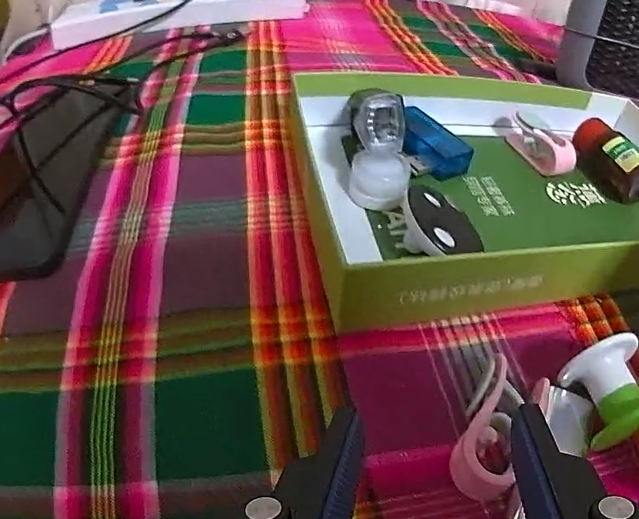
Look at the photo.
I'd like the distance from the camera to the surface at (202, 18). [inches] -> About 15.7in from the camera.
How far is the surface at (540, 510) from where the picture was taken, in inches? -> It's 2.9in away.
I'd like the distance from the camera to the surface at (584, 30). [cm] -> Maybe 30.2cm.
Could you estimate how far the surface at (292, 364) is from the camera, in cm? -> It's about 16.1cm away.
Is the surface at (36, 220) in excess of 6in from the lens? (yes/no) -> yes
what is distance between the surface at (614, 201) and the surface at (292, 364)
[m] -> It comes to 0.211m.
